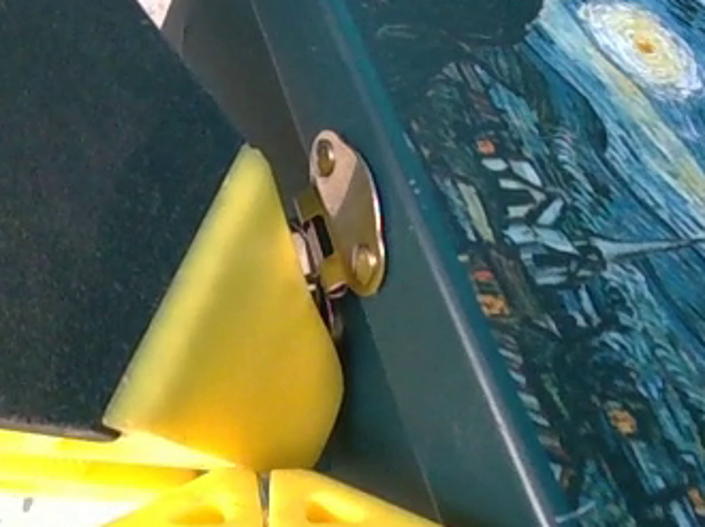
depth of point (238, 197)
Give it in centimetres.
Approx. 8.9 cm.
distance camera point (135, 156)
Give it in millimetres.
Approx. 83 mm.
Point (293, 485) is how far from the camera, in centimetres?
Approx. 8.7 cm.
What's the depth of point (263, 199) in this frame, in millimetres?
Approx. 92 mm.
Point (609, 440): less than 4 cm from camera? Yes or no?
No.
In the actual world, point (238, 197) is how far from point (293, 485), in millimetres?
Approx. 30 mm.
